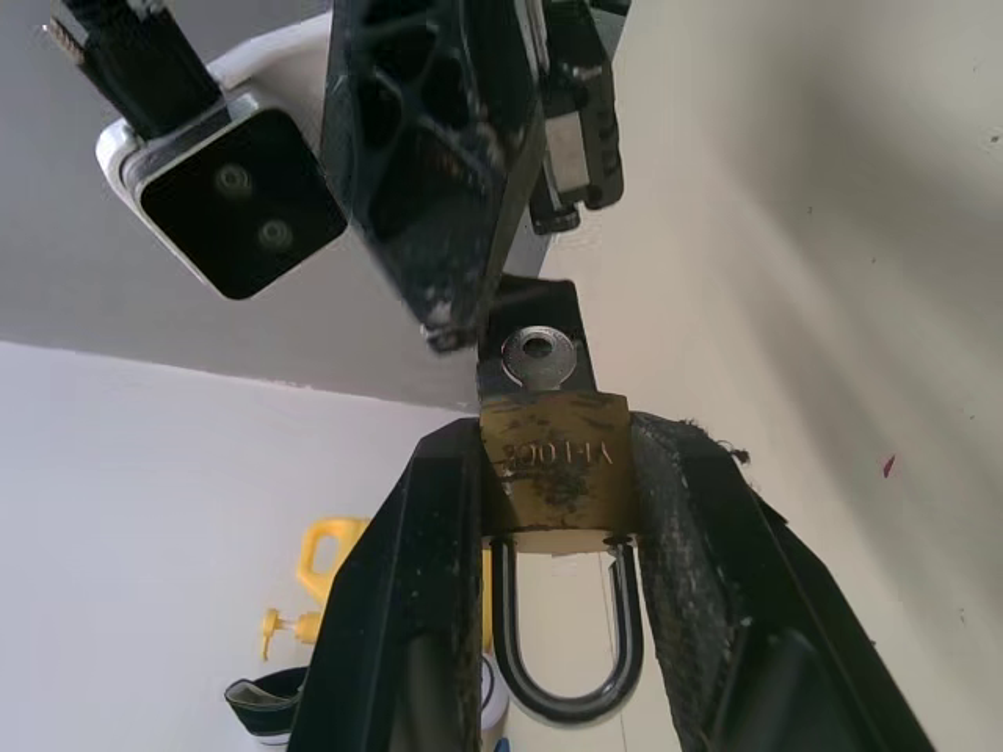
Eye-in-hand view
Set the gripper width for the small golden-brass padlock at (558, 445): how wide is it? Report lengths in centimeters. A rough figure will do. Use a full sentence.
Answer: The small golden-brass padlock at (558, 445) is roughly 2 centimeters across.
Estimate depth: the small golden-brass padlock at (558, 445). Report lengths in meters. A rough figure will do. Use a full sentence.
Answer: The z-distance from the camera to the small golden-brass padlock at (558, 445) is 0.09 meters.
